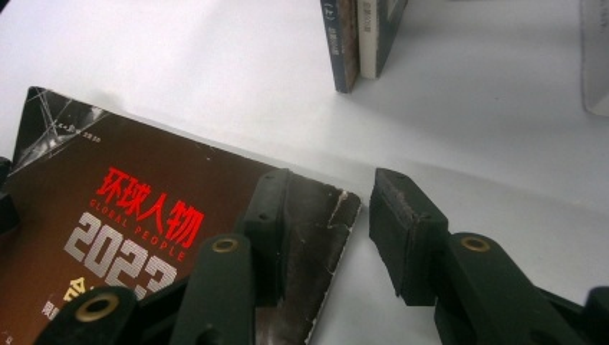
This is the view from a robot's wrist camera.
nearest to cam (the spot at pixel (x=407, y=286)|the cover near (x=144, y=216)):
the spot at pixel (x=407, y=286)
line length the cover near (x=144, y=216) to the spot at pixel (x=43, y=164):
3.8 inches
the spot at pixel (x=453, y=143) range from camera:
4.7 inches
